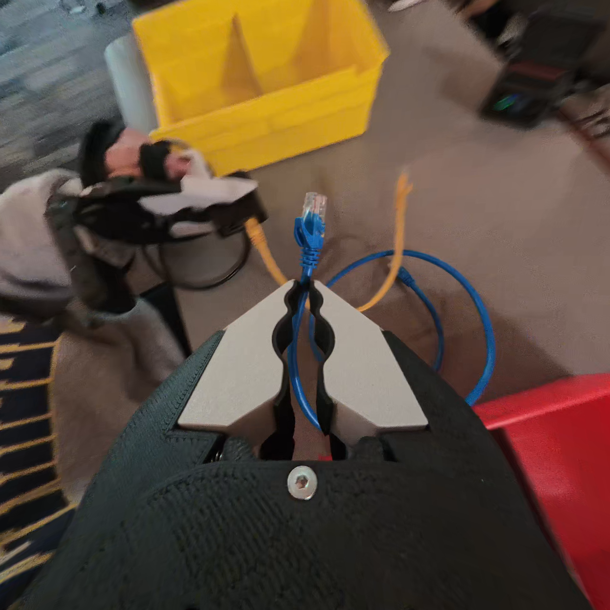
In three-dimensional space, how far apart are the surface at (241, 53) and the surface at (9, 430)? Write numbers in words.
Five hundred fifty-five millimetres
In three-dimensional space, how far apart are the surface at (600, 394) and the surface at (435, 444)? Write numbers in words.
Two hundred twelve millimetres
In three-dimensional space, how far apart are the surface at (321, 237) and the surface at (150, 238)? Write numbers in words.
Two hundred twenty-six millimetres
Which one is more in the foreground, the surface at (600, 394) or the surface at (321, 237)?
The surface at (321, 237)
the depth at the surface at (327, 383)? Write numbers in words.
Seventy-five millimetres
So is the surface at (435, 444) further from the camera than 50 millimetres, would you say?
Yes
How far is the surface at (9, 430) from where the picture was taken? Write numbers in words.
Two hundred thirty-nine millimetres
